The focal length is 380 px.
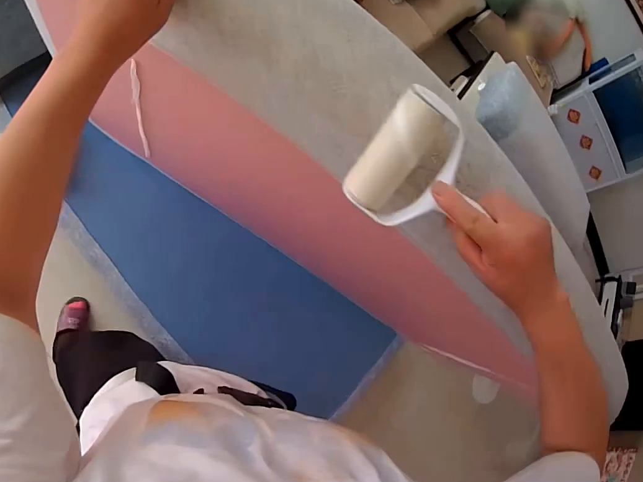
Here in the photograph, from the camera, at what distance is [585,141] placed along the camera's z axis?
103.00 inches

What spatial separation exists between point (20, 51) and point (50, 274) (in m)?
0.721

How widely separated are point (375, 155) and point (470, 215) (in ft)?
0.312

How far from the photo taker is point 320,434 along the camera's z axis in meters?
0.323

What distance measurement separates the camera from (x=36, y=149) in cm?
19.4

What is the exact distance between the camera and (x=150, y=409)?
0.964ft

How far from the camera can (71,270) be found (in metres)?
0.989

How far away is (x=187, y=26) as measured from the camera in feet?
0.926

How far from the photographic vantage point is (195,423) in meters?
0.282

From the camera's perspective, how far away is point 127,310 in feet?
3.154

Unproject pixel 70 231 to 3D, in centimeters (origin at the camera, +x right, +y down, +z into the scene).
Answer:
(-70.9, -1.6, 91.5)

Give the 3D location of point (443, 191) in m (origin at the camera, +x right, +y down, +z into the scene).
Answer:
(0.103, -0.038, 0.304)

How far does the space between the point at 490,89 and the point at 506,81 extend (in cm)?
7.3

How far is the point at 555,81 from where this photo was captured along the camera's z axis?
2.437m

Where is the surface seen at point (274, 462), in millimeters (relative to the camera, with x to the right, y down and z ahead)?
(-27, 175, 262)
